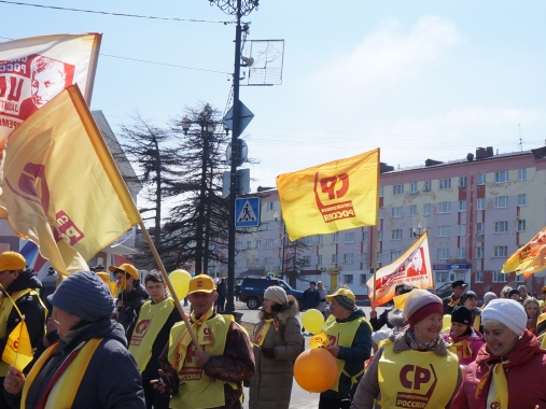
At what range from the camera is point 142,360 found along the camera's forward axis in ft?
25.3

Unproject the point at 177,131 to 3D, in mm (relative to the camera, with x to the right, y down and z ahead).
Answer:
(-3873, -2952, 33194)

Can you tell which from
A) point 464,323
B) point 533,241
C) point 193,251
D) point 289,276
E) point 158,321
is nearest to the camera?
point 464,323

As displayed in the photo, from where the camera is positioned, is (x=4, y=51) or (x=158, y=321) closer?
(x=4, y=51)

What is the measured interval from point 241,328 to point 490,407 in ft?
8.66

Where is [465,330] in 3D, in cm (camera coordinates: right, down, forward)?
(155, 102, 624)

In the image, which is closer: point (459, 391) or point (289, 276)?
point (459, 391)

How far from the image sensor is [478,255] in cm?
7108

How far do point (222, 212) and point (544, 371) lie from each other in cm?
2926

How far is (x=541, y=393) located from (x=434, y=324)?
0.91m

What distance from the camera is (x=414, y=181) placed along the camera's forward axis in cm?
7722

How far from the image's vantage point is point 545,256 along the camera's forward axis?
678 inches

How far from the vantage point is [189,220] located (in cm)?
3279

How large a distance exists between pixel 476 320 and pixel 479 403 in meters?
7.59

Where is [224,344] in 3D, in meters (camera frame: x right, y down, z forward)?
(-0.36, 1.06, 6.03)

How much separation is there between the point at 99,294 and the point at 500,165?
6953cm

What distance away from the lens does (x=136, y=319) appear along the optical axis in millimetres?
8726

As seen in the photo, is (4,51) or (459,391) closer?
(459,391)

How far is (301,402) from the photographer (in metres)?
13.0

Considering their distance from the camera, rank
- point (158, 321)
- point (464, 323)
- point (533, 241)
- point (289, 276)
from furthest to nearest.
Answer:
point (289, 276) > point (533, 241) > point (158, 321) > point (464, 323)

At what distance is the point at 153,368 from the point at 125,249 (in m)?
36.7

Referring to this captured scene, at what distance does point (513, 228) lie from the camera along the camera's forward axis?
68.7 m

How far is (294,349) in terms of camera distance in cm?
818
